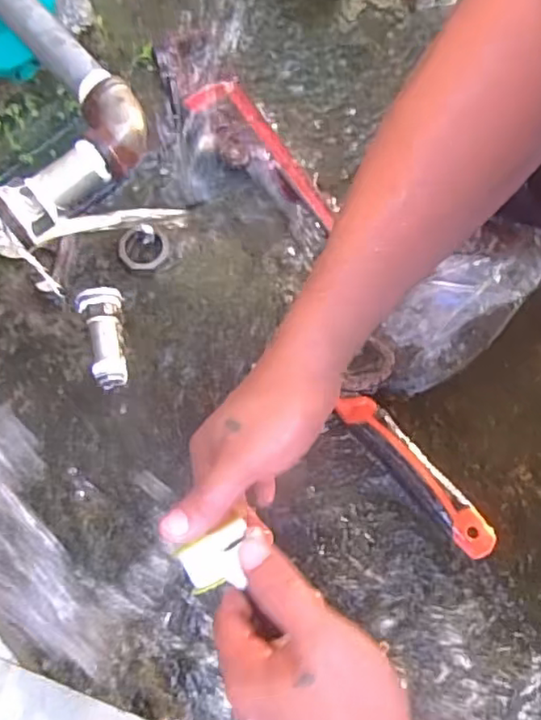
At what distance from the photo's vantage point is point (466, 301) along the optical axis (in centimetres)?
56.6

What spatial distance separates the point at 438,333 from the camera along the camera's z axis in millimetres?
564

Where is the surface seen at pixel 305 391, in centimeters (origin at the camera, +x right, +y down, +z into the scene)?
(1.9, 1.7, 34.6)

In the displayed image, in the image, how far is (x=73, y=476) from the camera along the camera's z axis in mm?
550

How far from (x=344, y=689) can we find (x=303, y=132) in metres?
0.52

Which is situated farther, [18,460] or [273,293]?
[273,293]

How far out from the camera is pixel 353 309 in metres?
0.35

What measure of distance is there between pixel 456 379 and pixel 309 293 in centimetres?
26.6

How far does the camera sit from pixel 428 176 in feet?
1.09

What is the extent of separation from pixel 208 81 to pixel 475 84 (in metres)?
0.36

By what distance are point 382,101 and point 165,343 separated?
32.8 centimetres

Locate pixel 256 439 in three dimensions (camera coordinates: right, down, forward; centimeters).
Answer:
(-0.8, 4.3, 33.7)

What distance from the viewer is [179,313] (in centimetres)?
59.0

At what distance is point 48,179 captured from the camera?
374 mm

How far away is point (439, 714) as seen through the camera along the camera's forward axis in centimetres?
48.0

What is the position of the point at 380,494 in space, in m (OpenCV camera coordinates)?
(0.095, 0.117, 0.538)

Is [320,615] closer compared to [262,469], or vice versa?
[320,615]

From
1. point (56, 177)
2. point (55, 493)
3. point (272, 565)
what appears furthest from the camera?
point (55, 493)

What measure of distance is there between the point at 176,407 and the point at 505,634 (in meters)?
0.34

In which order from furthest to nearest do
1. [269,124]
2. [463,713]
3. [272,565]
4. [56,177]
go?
[269,124], [463,713], [56,177], [272,565]

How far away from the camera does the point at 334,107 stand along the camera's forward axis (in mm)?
645

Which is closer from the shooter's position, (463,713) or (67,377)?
(463,713)

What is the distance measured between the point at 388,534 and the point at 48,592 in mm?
275
